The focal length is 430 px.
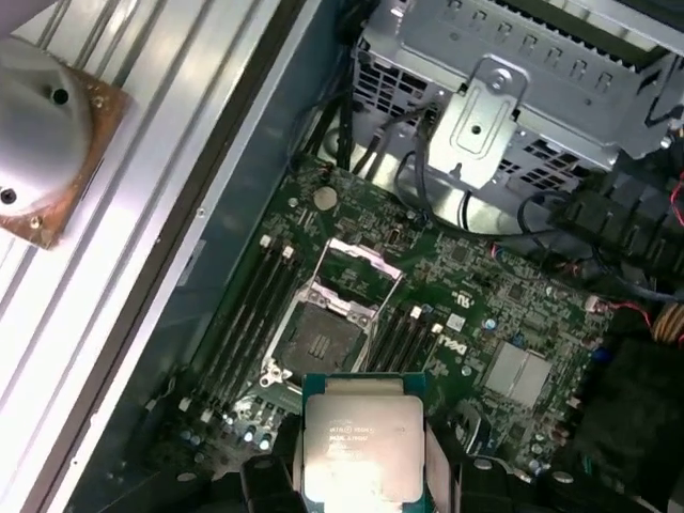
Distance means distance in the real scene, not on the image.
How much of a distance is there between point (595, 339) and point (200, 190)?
1.085ft

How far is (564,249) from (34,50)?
18.76 inches

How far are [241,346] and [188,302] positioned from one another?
0.09 m

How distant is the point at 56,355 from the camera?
375mm

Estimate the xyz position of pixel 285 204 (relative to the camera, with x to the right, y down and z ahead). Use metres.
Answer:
(-0.047, -0.049, 0.362)

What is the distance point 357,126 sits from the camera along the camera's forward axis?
1.258ft

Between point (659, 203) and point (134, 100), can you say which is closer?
point (659, 203)

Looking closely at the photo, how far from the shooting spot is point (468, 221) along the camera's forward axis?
37.5cm

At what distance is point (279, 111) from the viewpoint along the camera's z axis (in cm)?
25.7

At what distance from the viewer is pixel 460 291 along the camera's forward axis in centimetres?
35.9

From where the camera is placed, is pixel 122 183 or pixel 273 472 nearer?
pixel 273 472

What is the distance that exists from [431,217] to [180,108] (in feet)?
0.81

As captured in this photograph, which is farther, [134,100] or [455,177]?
[134,100]

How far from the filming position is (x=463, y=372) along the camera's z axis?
35.6cm

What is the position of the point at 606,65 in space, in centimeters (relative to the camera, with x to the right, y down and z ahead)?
(17.9, -13.3, 28.3)

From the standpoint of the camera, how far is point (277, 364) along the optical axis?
354 millimetres

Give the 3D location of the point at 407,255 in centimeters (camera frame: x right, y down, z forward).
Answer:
(5.7, -0.5, 36.1)

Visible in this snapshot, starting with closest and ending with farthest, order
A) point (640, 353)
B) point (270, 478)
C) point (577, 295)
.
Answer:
point (270, 478), point (640, 353), point (577, 295)

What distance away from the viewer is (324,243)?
1.183 feet

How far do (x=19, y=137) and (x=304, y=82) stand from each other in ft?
0.71

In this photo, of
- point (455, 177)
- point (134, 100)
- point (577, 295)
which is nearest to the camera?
point (455, 177)

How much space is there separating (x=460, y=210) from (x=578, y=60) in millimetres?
141

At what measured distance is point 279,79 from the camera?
0.699 ft
